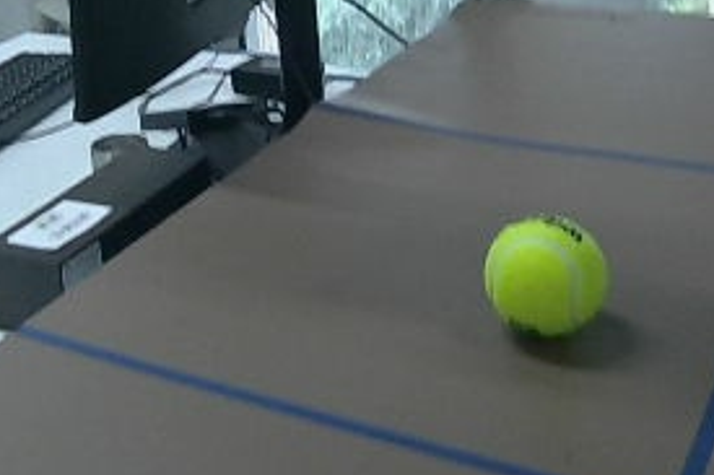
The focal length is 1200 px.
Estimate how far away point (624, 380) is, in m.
0.699
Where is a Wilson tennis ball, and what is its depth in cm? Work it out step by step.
Position in the image: (543, 266)
Edges: (484, 276), (606, 276)
Span in the image = 606 - 484 = 122 px
True span ≈ 7.2 cm
Depth = focal length * true span / span in the image = 1200 * 7.2 / 122 = 70.8 cm
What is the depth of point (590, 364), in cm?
71.6
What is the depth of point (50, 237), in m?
0.997
